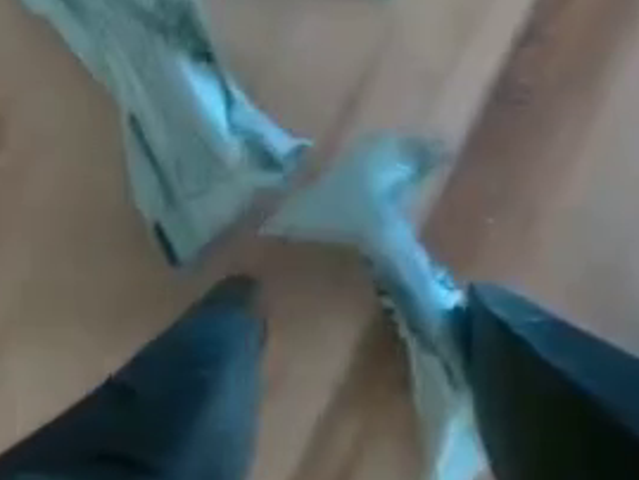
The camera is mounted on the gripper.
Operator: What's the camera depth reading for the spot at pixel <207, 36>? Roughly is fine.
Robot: 10 cm
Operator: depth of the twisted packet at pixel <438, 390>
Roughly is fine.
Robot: 11 cm
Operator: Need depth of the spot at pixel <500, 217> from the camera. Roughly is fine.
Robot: 11 cm
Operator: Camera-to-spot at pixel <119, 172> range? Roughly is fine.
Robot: 10 cm
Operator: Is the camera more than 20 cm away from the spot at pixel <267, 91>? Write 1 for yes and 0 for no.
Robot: 0
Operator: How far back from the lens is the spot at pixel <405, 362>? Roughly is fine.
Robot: 11 cm
